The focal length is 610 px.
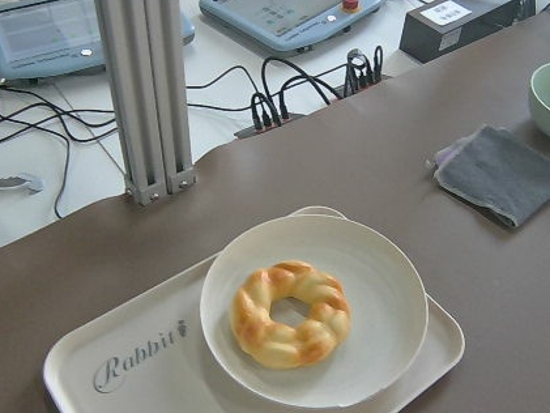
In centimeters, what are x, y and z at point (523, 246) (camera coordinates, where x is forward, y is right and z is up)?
(61.6, 25.9, -4.2)

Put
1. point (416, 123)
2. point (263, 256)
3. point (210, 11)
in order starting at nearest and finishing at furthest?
point (263, 256) → point (416, 123) → point (210, 11)

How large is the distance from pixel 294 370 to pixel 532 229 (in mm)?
307

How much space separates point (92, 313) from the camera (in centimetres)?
55.3

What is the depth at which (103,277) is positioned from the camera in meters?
0.58

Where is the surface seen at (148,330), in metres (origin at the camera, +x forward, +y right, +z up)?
(0.539, -0.109, -0.107)

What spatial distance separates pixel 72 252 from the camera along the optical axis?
1.960 ft

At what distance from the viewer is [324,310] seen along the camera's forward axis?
53.0cm

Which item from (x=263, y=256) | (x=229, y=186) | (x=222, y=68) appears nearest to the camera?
(x=263, y=256)

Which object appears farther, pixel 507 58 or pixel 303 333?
pixel 507 58

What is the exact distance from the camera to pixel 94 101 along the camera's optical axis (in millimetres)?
923

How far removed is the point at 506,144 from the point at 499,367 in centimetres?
30.2

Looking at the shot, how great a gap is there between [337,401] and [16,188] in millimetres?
518

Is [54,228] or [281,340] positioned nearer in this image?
[281,340]

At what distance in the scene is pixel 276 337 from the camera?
50.5 cm

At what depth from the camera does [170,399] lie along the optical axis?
1.631 ft

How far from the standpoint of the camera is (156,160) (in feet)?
1.95

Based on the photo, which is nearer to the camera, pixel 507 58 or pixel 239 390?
pixel 239 390

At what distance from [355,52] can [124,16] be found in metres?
0.52

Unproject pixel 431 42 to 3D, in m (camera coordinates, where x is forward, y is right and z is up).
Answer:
(1.001, 0.262, 0.275)

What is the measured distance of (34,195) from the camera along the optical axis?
79.2cm

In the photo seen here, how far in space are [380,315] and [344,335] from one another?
0.05 meters

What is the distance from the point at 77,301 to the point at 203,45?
59.9 cm
